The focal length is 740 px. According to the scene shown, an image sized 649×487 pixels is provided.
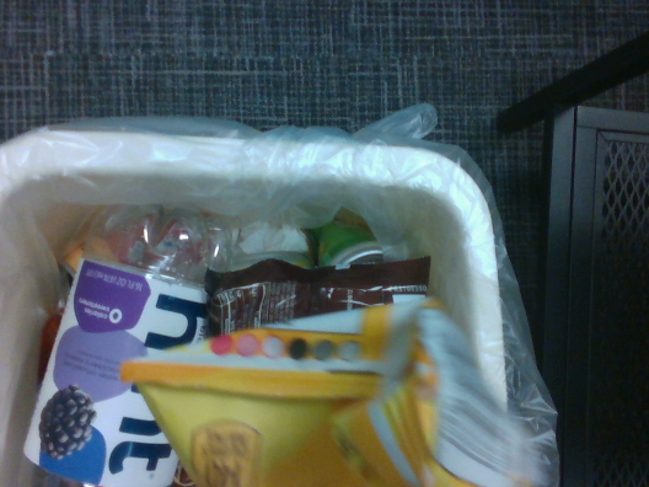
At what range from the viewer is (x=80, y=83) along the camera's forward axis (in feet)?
2.044

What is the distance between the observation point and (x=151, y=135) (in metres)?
0.273

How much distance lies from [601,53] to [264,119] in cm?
32.7

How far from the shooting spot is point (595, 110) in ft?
1.912

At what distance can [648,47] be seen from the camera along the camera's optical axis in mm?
454

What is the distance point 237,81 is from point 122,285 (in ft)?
1.265

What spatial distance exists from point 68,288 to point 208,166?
0.107 m

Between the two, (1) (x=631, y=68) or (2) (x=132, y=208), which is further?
(1) (x=631, y=68)

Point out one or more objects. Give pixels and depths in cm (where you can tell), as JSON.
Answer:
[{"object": "chip bag", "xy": [289, 432]}, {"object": "trash bin", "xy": [228, 162], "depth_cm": 27.7}]

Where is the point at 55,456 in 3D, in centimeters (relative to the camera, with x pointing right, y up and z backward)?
(-10.6, -8.5, -29.9)

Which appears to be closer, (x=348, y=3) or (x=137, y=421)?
(x=137, y=421)

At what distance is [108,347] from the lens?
11.60 inches

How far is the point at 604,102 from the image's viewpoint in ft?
2.312

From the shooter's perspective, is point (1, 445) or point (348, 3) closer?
point (1, 445)

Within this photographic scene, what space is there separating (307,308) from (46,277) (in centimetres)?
12.0

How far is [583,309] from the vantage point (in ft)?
1.900

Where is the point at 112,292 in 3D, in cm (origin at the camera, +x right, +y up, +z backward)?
(-8.4, -1.9, -29.7)

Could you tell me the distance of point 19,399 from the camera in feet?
1.021
